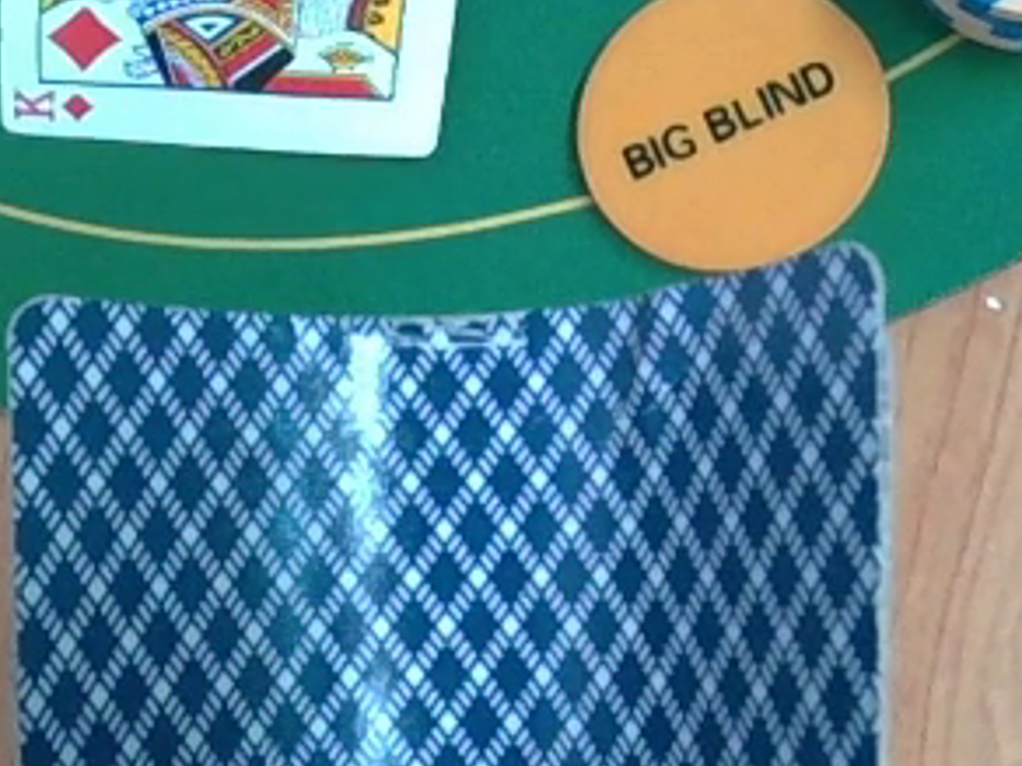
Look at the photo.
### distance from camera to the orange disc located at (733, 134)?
~21.9 centimetres

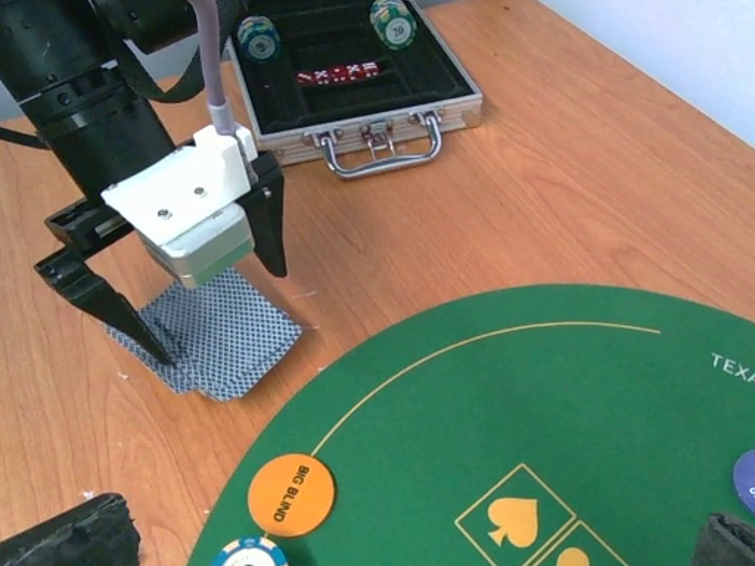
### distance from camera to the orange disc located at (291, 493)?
~32.9 centimetres

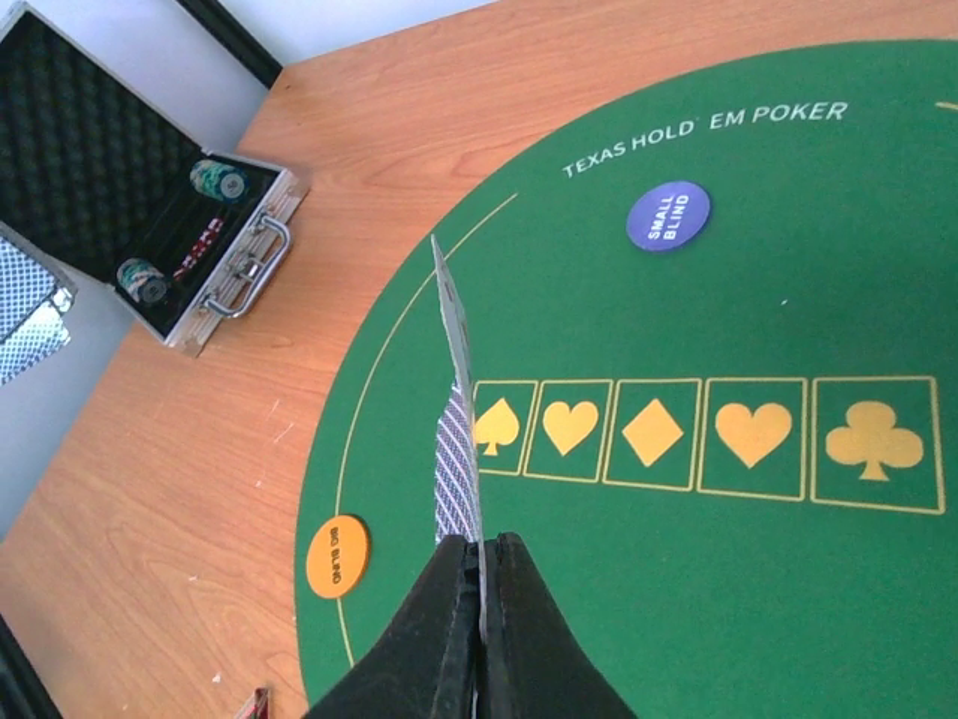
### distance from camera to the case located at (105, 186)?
~64.8 centimetres

